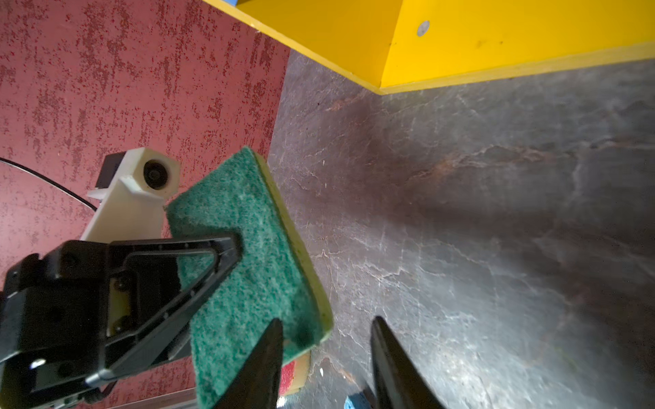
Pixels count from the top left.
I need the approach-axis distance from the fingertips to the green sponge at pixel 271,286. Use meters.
around 0.021 m
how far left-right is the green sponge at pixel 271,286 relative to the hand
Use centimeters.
left: 2.4 cm
